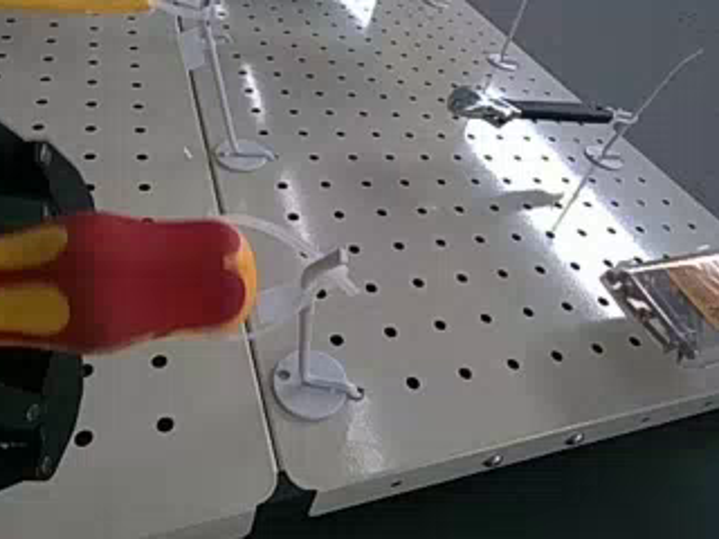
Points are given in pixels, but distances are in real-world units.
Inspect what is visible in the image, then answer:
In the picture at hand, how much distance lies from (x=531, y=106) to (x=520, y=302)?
6.26 inches

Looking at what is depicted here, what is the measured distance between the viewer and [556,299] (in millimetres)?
295

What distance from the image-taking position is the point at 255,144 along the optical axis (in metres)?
0.32

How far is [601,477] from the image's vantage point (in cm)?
25.4

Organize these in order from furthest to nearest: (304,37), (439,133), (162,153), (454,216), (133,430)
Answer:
(304,37) > (439,133) > (454,216) > (162,153) > (133,430)

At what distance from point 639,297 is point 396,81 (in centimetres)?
28.4

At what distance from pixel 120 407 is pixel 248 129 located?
0.22m

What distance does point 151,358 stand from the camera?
0.20 metres

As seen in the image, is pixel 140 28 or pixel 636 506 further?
pixel 140 28

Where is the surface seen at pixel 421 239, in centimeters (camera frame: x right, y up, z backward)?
(3.7, 1.9, -30.2)

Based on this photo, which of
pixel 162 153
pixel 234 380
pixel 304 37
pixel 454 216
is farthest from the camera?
pixel 304 37

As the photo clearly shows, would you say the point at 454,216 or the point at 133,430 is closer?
the point at 133,430

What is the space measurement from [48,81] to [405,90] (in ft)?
0.93

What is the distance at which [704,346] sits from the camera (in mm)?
247

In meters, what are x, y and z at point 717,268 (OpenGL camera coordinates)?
(0.200, 0.001, -0.286)

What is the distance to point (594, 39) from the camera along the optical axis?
102.1cm

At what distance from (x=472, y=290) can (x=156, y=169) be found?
0.20 metres

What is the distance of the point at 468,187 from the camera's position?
13.94 inches

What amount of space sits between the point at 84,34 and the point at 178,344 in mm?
302

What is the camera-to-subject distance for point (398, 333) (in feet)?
0.81

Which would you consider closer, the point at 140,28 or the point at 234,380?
the point at 234,380

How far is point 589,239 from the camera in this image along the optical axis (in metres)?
0.35

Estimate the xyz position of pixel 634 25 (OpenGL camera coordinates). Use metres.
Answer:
(0.527, 0.469, -0.965)
